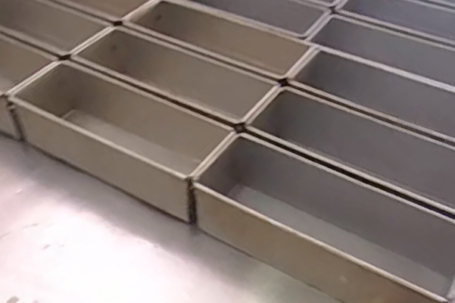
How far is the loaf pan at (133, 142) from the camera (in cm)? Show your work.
Opposite edges: (20, 90), (194, 169)
Actual span ≈ 28.1 cm
Apparent span = √((194 - 20)² + (169 - 90)²) = 191 px
Focal length ≈ 530 px
Depth = focal length × actual span / apparent span = 530 × 28.1 / 191 = 78.0 cm
